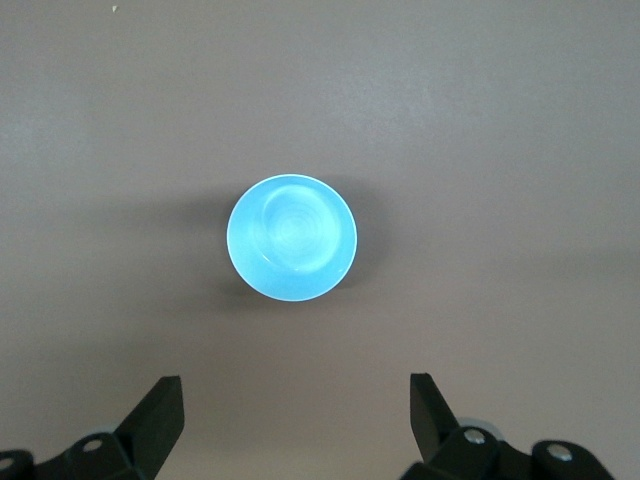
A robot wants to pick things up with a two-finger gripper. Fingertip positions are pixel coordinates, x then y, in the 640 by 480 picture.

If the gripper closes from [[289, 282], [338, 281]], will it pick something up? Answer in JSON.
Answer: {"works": false, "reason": "finger_hits_object"}

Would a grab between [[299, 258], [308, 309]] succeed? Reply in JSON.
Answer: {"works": true}

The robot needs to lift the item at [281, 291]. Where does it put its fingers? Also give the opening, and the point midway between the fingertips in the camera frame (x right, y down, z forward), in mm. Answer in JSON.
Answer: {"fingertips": [[227, 207], [261, 220]], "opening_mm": 36, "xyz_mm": [-78, -27, 387]}

